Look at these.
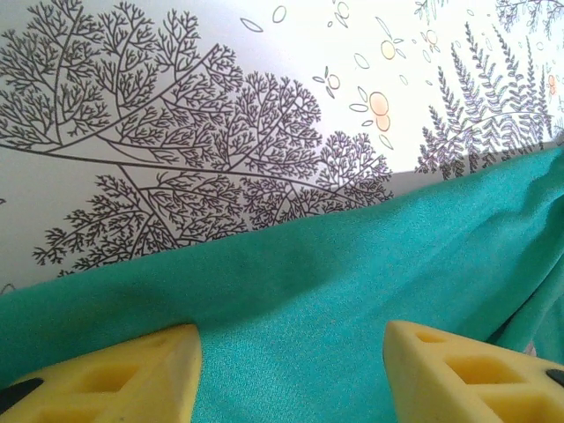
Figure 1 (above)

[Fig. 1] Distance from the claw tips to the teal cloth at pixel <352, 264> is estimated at 1.3 inches.
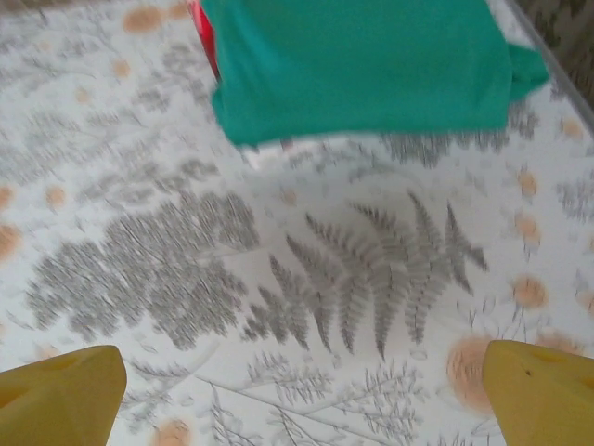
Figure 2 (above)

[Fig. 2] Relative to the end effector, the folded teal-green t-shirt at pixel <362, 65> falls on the right.
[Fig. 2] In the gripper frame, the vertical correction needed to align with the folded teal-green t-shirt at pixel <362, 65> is 2.6 inches up.
